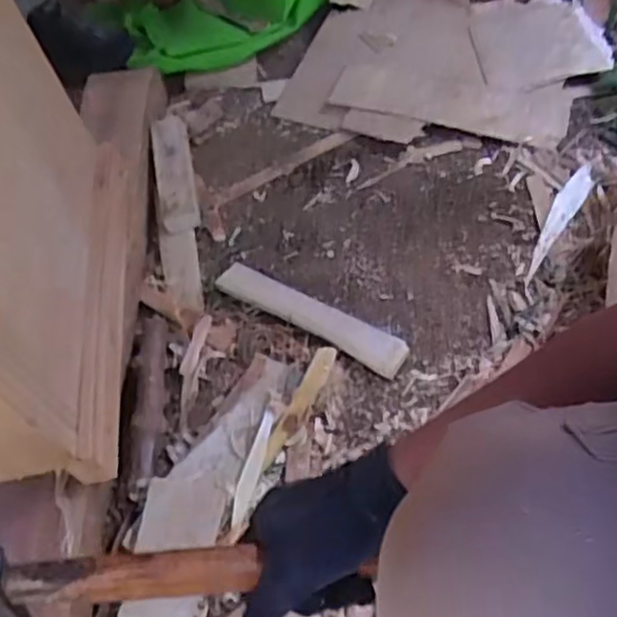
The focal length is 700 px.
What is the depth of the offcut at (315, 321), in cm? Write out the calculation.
Endpoints: (222, 274), (402, 364)
True size ≈ 26.8 cm
Size in pixels = √((402 - 222)² + (364 - 274)²) = 201 px
Depth = focal length × true size / size in pixels = 700 × 26.8 / 201 = 93.3 cm
